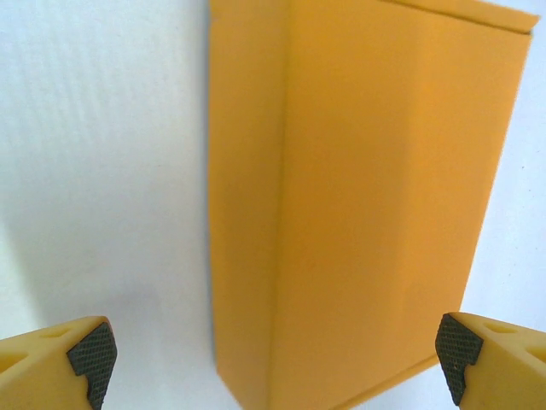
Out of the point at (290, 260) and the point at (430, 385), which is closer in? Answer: the point at (290, 260)
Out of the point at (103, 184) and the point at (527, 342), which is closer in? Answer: the point at (527, 342)
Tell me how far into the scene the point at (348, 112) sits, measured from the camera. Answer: ~3.5 inches
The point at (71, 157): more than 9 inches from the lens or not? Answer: no
